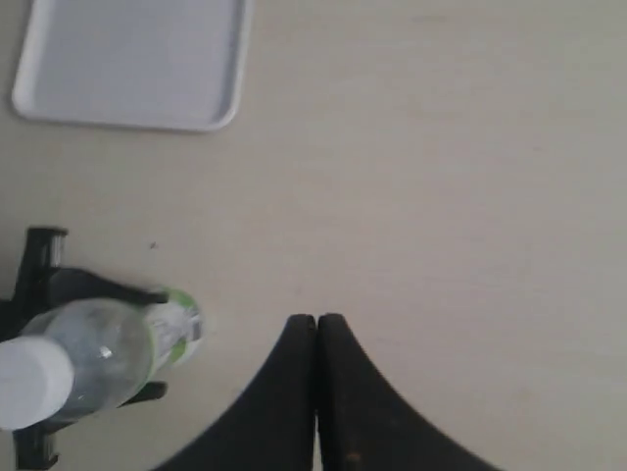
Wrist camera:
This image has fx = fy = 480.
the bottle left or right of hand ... left
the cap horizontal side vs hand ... left
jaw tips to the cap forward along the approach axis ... 8 cm
